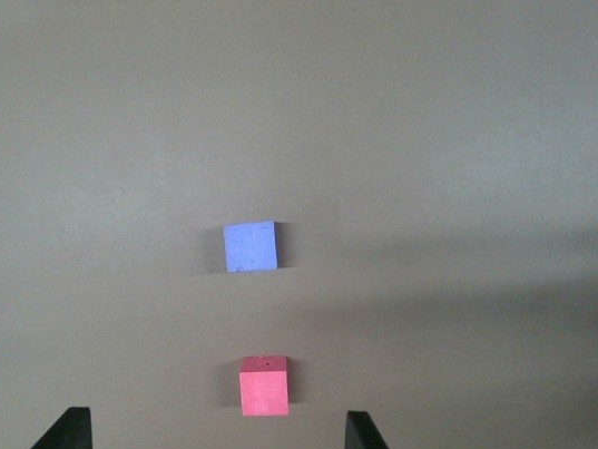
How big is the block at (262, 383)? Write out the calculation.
Physical size ≈ 7.5 cm
Edge pixels: (262, 357), (264, 415)
Apparent size = √((264 − 262)² + (415 − 357)²) = 58 px
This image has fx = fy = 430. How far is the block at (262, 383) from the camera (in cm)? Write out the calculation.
Distance = focal length × physical size / apparent size = 430 × 7.5 / 58 = 55.6 cm
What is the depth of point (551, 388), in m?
0.582
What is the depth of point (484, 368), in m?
0.585
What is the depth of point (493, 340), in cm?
58.0
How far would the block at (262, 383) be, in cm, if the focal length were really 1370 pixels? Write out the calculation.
Distance = focal length × physical size / apparent size = 1370 × 7.5 / 58 = 177.2 cm
